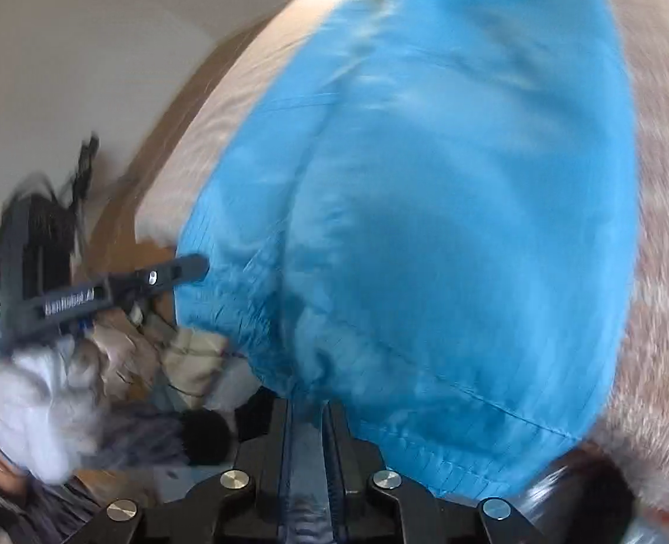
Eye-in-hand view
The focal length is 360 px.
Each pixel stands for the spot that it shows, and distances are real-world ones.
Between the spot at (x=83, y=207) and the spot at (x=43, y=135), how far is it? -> My estimate is 598 mm.
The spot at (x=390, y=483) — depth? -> About 74 mm.
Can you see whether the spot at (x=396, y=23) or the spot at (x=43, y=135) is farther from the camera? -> It would be the spot at (x=43, y=135).
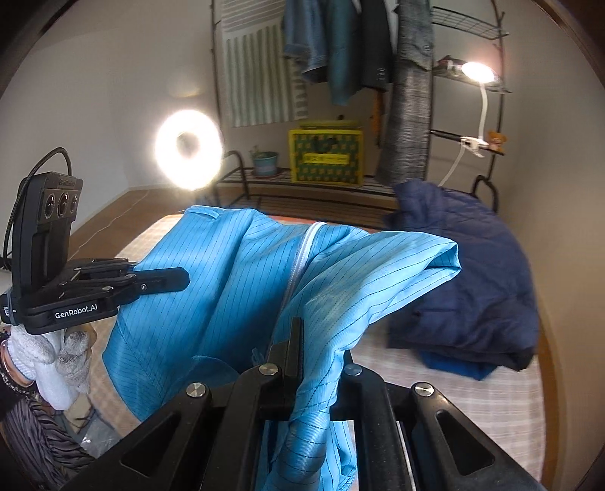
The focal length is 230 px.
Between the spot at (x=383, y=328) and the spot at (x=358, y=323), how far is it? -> My estimate is 287 mm.
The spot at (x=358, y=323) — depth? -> About 90 mm.
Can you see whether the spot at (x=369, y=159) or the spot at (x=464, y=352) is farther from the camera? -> It would be the spot at (x=369, y=159).
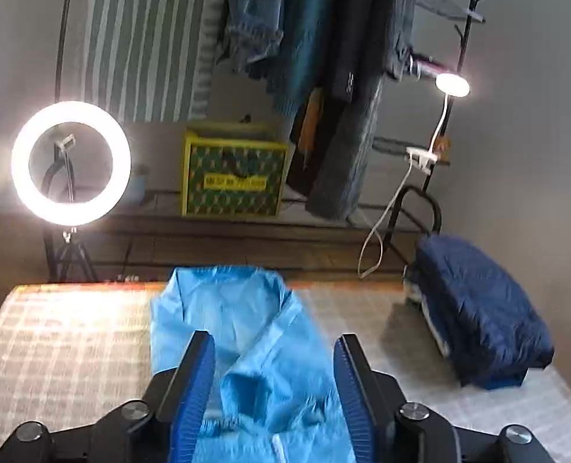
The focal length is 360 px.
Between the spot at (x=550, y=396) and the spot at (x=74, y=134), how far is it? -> My estimate is 1180 mm.
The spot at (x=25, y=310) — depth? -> About 537 mm.
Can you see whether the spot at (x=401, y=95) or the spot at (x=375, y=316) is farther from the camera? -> It would be the spot at (x=401, y=95).
